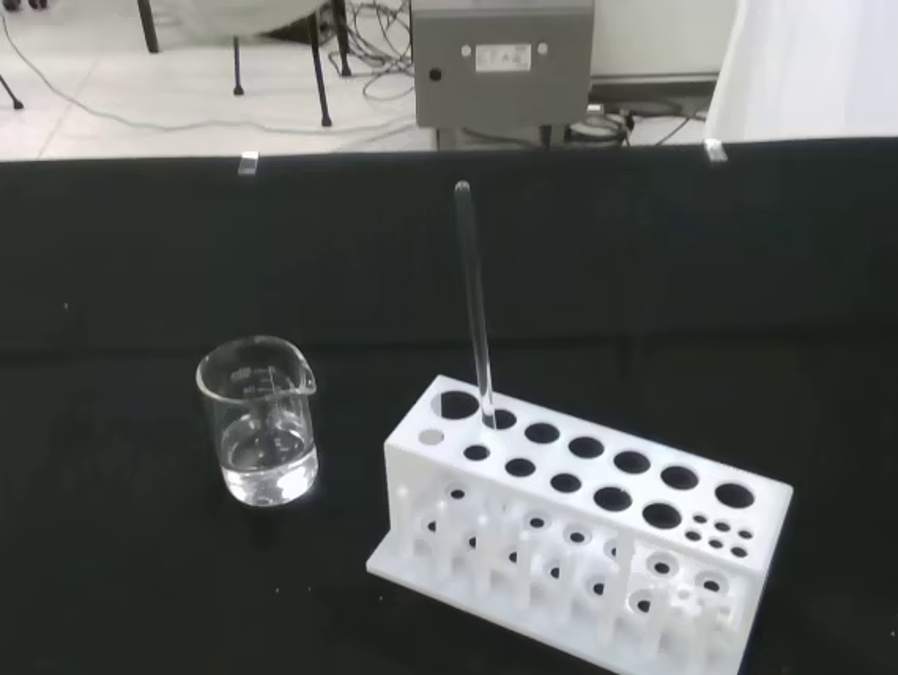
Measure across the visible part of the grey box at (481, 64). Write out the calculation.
Real span ≈ 43.5 cm
Opposite edges: (415, 64), (590, 64)
Span in the image = 590 - 415 = 175 px
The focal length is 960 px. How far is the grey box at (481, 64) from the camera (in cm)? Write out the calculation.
Depth = focal length · real span / span in the image = 960 · 43.5 / 175 = 238.6 cm
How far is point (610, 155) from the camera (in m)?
1.041
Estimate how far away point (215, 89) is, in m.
2.902
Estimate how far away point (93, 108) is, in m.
2.794
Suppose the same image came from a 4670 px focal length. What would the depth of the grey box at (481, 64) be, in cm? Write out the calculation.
Depth = focal length · real span / span in the image = 4670 · 43.5 / 175 = 1160.8 cm
